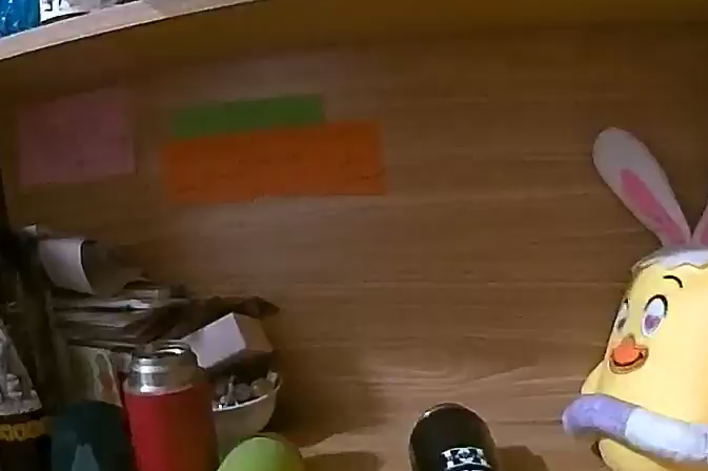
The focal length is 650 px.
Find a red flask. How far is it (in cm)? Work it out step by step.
Position in the image: (170, 414)
Endpoints: (131, 441), (212, 428)
Span in pixels = sqrt((212 - 131)**2 + (441 - 428)**2) = 82 px
Physical span ~ 5.8 cm
Depth = focal length * physical span / span in pixels = 650 * 5.8 / 82 = 46.0 cm
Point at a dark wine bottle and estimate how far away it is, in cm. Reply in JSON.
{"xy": [1, 281], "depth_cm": 46.7}
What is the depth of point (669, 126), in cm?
46.0
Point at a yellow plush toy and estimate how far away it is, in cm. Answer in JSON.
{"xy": [690, 362], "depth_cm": 36.9}
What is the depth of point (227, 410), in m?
0.539
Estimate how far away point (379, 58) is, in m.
0.515
